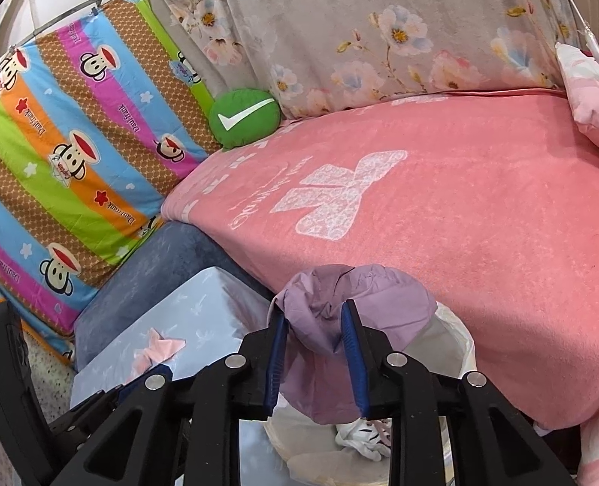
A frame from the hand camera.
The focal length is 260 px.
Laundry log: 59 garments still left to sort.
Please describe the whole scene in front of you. A bed with a pink cover fills much of the view, with floral fabric behind it and a colourful striped cloth with cartoon monkey faces to the left. In front, two gripper arms hold a piece of fabric over a pale, open container. A light blue surface with a small pink item on it is at the lower left.
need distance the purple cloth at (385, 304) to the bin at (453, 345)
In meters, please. 0.192 meters
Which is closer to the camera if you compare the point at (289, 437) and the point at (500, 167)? the point at (289, 437)
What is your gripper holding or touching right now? A piece of purple cloth.
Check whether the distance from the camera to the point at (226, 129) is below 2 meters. yes
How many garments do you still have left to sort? 59 garments
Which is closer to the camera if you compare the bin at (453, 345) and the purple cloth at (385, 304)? the purple cloth
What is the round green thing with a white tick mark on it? It looks like a round cushion.
